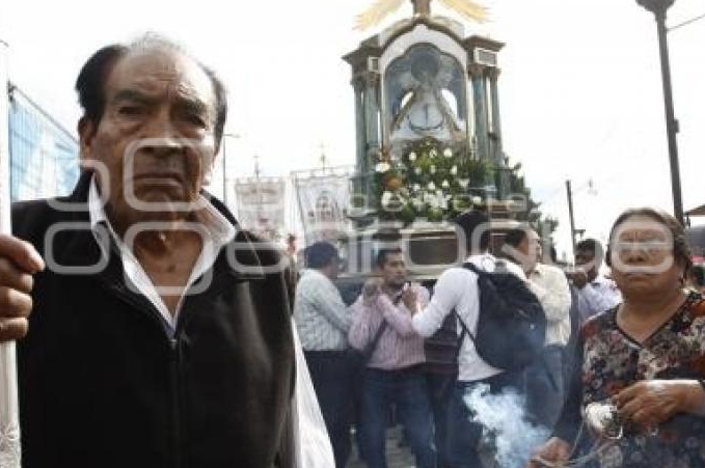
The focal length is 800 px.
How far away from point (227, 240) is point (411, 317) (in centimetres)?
422

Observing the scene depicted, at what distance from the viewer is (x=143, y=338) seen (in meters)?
1.68

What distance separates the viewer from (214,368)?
174 cm

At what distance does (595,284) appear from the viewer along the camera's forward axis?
7341 mm

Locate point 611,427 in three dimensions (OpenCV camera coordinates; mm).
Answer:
(903, 674, 2819)

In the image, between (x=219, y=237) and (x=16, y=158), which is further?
(x=16, y=158)

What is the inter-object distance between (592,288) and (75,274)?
6.19m

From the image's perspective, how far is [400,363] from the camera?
19.7 feet

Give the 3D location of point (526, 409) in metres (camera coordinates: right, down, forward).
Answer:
(1.21, 1.21, 5.58)

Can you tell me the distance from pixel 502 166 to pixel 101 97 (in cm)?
1630

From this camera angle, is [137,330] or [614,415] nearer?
[137,330]

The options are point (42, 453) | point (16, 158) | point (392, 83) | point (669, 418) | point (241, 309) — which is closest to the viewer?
point (42, 453)

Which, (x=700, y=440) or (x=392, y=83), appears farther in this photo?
(x=392, y=83)

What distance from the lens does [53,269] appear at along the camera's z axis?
168 centimetres

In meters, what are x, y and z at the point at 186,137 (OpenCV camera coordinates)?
(-0.40, -0.23, 1.88)

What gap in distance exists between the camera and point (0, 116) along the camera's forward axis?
1093 millimetres

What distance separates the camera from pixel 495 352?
5.27 meters

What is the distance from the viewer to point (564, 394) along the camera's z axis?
5.82m

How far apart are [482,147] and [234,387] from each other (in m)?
17.0

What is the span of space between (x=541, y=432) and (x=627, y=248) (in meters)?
2.78

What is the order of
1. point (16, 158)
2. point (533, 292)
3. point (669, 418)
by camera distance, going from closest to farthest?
point (669, 418)
point (533, 292)
point (16, 158)

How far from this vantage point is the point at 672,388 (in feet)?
8.83

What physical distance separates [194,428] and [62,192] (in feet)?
24.3
